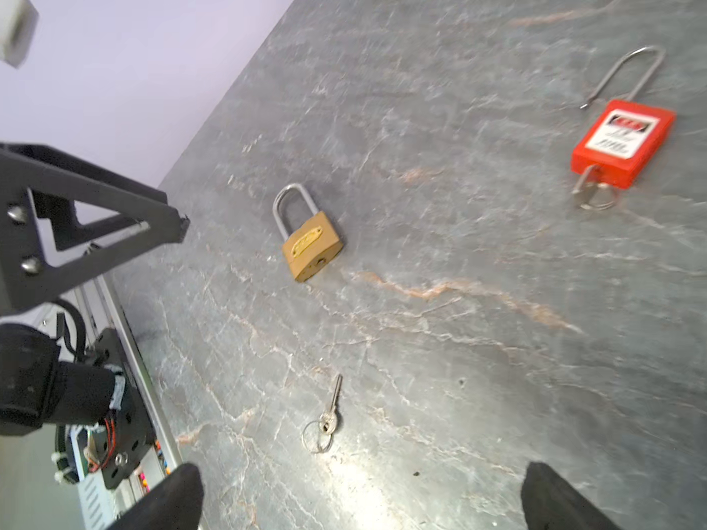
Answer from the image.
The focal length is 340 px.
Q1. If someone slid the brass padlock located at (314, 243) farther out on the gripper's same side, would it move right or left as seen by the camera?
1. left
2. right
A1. 1

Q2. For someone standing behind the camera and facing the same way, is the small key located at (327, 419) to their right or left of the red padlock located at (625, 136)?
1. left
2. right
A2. 1

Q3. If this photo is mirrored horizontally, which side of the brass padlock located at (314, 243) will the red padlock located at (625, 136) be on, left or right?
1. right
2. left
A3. 2

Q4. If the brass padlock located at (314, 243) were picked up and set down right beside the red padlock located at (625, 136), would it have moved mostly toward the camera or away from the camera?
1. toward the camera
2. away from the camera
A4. 1

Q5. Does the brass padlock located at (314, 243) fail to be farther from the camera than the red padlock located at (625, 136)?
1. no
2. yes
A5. 1

